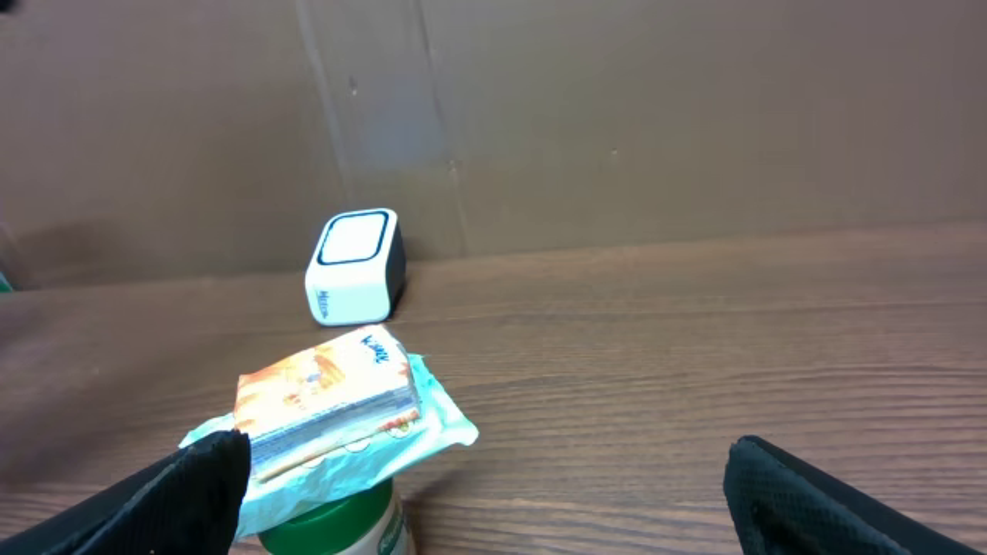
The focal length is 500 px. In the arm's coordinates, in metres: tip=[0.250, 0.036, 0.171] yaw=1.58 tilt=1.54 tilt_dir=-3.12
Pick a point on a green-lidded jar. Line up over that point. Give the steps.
Green-lidded jar: at (355, 526)
Where the gripper would land: below the picture
Error right in the picture: about -0.078 m
Error up in the picture: about 0.077 m
Picture right, in the arm's axes = (cos(yaw), sin(yaw)) = (cos(1.58), sin(1.58)) = (-0.009, 1.000)
Picture up, in the arm's axes = (-sin(yaw), cos(yaw)) = (-1.000, -0.009)
Move = error right * picture right + error up * picture up = -0.078 * (-0.009, 1.000) + 0.077 * (-1.000, -0.009) = (-0.076, -0.079) m
Goal = tip + move = (0.250, 0.036) + (-0.076, -0.079) = (0.174, -0.043) m
Distance to move = sqrt((-0.076)^2 + (-0.079)^2) = 0.110 m
Lined up before moving (within 0.02 m)? 0.110 >= 0.02, so no
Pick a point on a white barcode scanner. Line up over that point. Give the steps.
White barcode scanner: at (355, 276)
Where the gripper would land: below the picture
Error right in the picture: about -0.162 m
Error up in the picture: about 0.383 m
Picture right, in the arm's axes = (cos(yaw), sin(yaw)) = (cos(1.58), sin(1.58)) = (-0.009, 1.000)
Picture up, in the arm's axes = (-sin(yaw), cos(yaw)) = (-1.000, -0.009)
Move = error right * picture right + error up * picture up = -0.162 * (-0.009, 1.000) + 0.383 * (-1.000, -0.009) = (-0.382, -0.165) m
Goal = tip + move = (0.250, 0.036) + (-0.382, -0.165) = (-0.132, -0.129) m
Distance to move = sqrt((-0.382)^2 + (-0.165)^2) = 0.416 m
Lined up before moving (within 0.02 m)? 0.416 >= 0.02, so no
